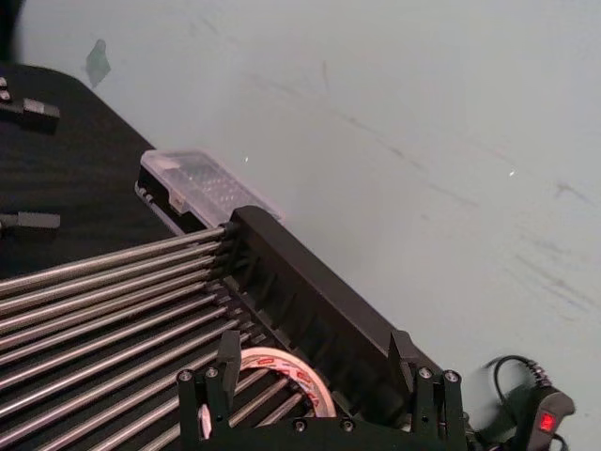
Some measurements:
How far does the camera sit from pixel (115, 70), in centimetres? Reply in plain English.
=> Measured from the camera, pixel (115, 70) is 57.6 centimetres away.
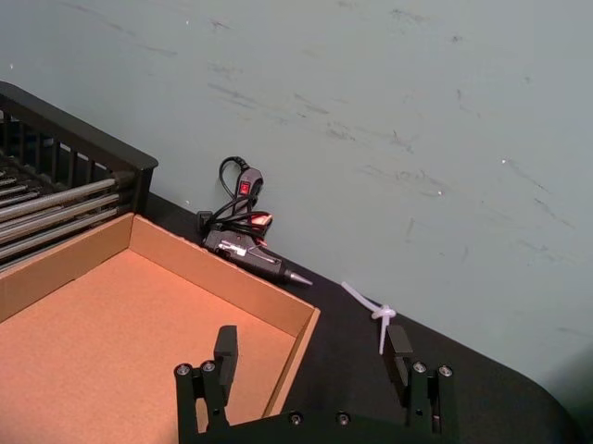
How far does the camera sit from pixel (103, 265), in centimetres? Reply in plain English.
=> Measured from the camera, pixel (103, 265) is 32.9 centimetres away.
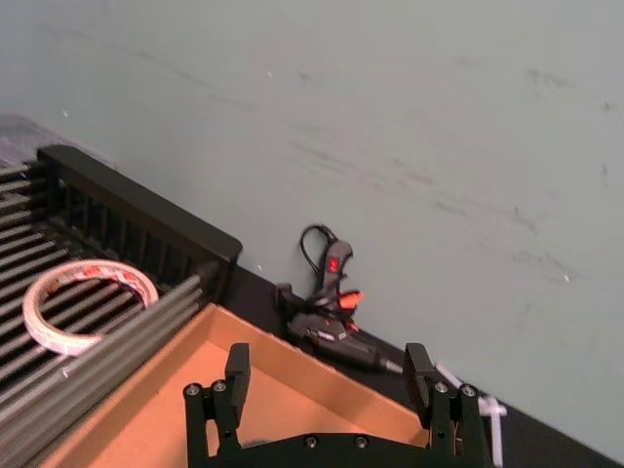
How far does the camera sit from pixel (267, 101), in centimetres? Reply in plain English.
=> Measured from the camera, pixel (267, 101) is 36.3 centimetres away.
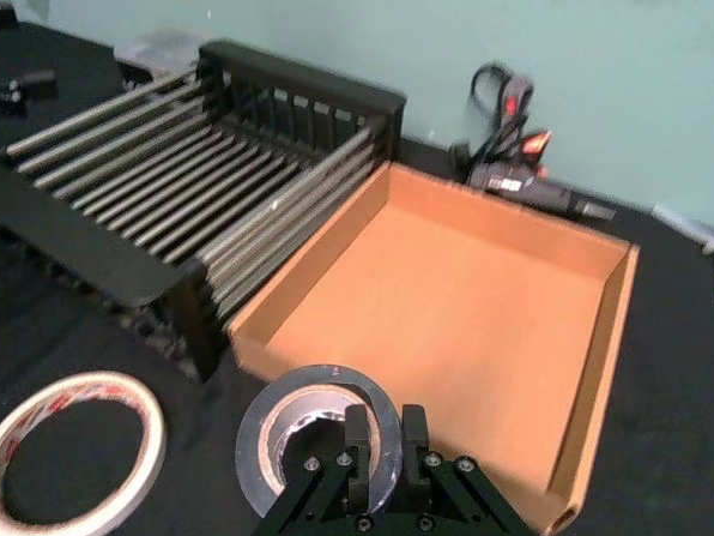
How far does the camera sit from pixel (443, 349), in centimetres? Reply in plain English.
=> Measured from the camera, pixel (443, 349) is 31.0 centimetres away.
